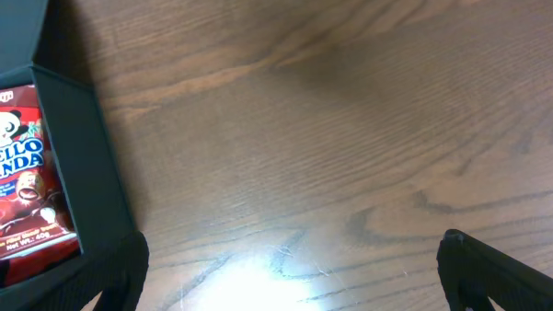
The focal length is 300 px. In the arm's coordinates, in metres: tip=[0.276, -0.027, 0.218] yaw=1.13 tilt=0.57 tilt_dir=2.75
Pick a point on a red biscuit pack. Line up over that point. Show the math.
Red biscuit pack: pixel (35, 223)
Spot straight below the gripper: (298, 205)
Offset right in the image ≈ -0.214 m
Offset up in the image ≈ -0.011 m
Image right, in the arm's axes = (cos(yaw), sin(yaw)) = (cos(1.13), sin(1.13)) = (0.427, 0.904)
Image up, in the arm's axes = (-sin(yaw), cos(yaw)) = (-0.904, 0.427)
Move = offset right × image right + offset up × image up = -0.214 × (0.427, 0.904) + (-0.011) × (-0.904, 0.427) = (-0.081, -0.198) m
Goal = tip + move = (0.276, -0.027) + (-0.081, -0.198) = (0.195, -0.225) m
Length of the move = √((-0.081)² + (-0.198)²) = 0.214 m
Lined up to begin with (within 0.02 m)? 0.214 ≥ 0.02, so no
